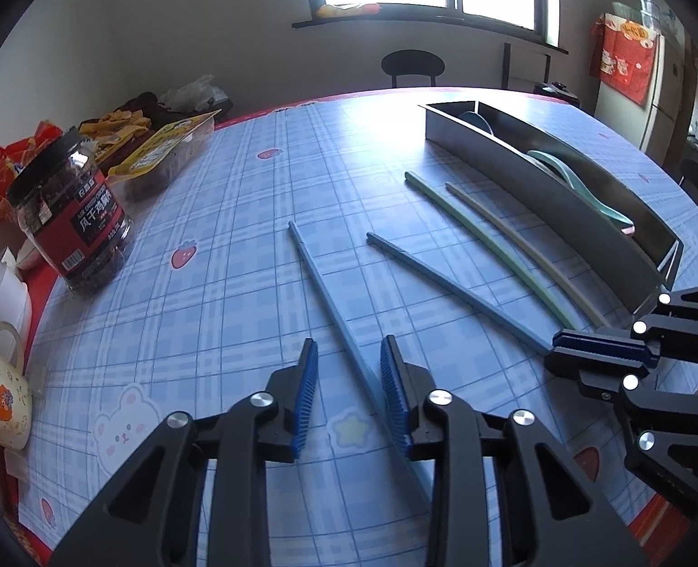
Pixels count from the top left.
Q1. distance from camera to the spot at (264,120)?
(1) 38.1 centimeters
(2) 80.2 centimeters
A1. (1) 38.1 centimeters

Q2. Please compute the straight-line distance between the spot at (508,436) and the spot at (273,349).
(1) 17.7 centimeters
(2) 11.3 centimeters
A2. (2) 11.3 centimeters

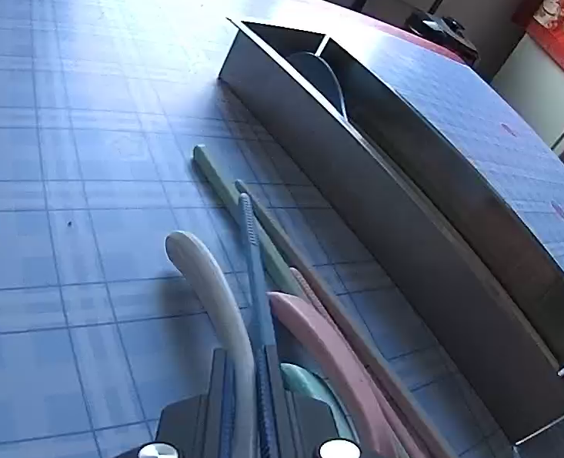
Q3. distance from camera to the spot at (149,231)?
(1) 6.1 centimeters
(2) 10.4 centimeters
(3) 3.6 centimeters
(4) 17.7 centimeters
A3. (4) 17.7 centimeters

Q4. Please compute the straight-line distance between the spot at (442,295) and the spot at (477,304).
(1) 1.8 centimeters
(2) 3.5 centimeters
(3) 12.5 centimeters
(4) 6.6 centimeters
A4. (1) 1.8 centimeters

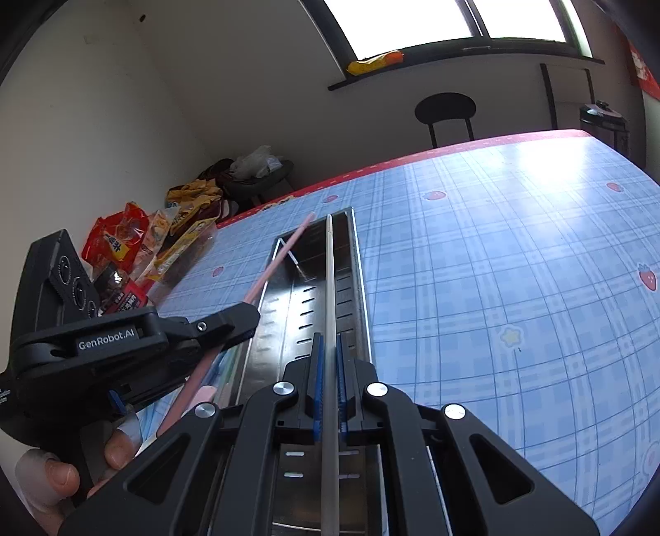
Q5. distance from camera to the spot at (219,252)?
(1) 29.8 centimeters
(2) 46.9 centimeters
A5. (2) 46.9 centimeters

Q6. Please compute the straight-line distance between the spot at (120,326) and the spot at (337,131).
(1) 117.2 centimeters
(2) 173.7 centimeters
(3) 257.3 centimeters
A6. (1) 117.2 centimeters

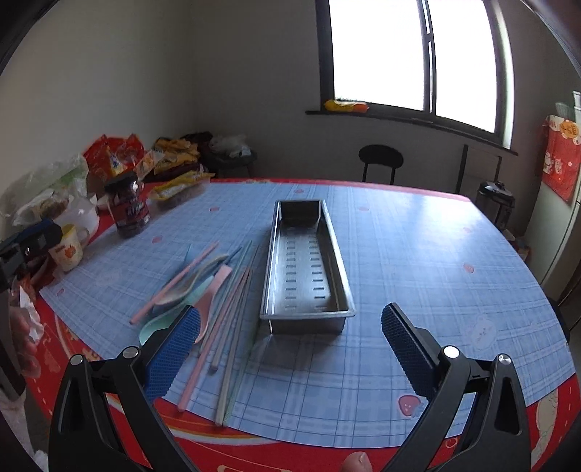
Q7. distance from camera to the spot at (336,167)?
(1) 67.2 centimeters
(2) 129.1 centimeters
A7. (2) 129.1 centimeters

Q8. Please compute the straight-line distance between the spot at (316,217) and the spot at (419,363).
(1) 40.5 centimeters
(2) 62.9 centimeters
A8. (1) 40.5 centimeters

